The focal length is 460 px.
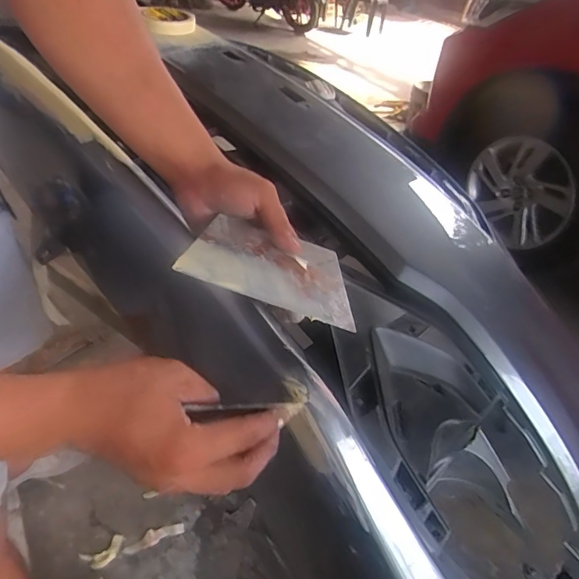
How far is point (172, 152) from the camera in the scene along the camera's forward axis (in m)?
0.386

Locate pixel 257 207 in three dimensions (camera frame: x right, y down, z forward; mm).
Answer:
(-28, -70, 393)

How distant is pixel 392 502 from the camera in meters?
0.370

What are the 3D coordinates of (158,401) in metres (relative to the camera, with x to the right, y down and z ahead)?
(-0.081, 0.069, 0.284)

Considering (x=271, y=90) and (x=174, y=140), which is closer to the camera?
(x=174, y=140)

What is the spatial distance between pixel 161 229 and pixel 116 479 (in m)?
0.875

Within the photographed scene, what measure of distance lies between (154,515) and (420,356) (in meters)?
0.863

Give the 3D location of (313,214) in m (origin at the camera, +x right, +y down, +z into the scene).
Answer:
(0.028, -0.089, 0.550)

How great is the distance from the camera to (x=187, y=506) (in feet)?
3.577

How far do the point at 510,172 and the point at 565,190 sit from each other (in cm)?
29.2

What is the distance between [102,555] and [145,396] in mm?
906

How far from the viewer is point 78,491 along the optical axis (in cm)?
108.9

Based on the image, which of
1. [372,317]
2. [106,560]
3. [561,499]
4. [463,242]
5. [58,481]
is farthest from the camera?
[58,481]

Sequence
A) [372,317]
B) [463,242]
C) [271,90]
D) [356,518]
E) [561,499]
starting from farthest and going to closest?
[463,242]
[271,90]
[561,499]
[372,317]
[356,518]

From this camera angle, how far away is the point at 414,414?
0.460 meters

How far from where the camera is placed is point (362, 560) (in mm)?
376

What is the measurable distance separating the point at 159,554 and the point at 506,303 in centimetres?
89.8

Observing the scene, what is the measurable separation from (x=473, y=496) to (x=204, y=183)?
460 mm

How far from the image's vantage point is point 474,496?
0.547 metres

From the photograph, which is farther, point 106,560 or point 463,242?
point 106,560

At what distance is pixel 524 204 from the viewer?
1.999m

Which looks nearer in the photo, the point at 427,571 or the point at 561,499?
the point at 427,571

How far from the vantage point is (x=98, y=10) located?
347 mm
